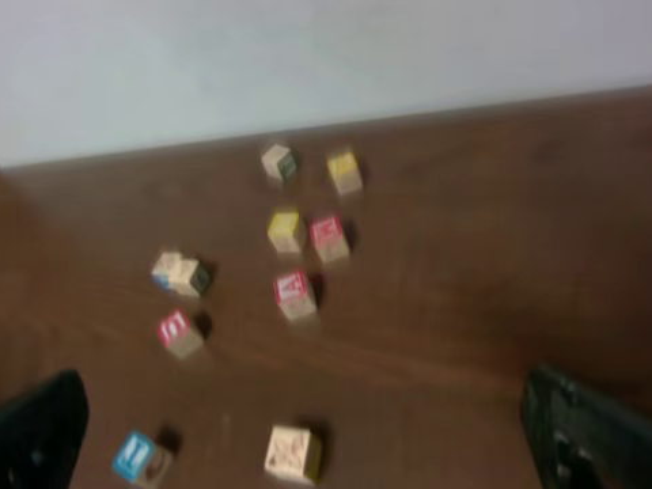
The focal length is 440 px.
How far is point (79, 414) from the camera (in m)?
0.093
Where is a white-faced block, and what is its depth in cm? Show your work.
Location: (294, 453)
Edge pixels: (268, 450), (319, 458)
Apparent span = sqrt((319 - 268)^2 + (458 - 450)^2) = 52 px
Physical span: about 3.8 cm
Depth = focal length * physical span / apparent span = 440 * 3.8 / 52 = 32.2 cm
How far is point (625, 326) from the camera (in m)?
0.312
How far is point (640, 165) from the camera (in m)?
0.387
